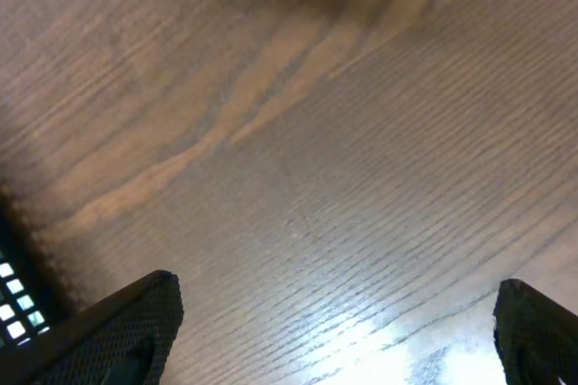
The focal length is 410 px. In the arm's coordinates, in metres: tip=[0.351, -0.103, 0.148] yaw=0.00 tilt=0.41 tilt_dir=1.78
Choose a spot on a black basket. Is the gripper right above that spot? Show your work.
Black basket: at (3, 308)
Going straight down, the gripper lands at: (359, 206)
Error right in the image ≈ -0.210 m
Error up in the image ≈ -0.060 m
Image right, in the arm's axes = (cos(yaw), sin(yaw)) = (cos(0.00), sin(0.00)) = (1.000, 0.000)
Image up, in the arm's axes = (-sin(yaw), cos(yaw)) = (0.000, 1.000)
Move = error right * image right + error up * image up = -0.210 * (1.000, 0.000) + (-0.060) * (0.000, 1.000) = (-0.210, -0.060) m
Target = tip + move = (0.351, -0.103) + (-0.210, -0.060) = (0.141, -0.163) m
Length of the move = sqrt((-0.210)^2 + (-0.060)^2) = 0.218 m
Lined up (within 0.02 m)? 0.218 >= 0.02, so no
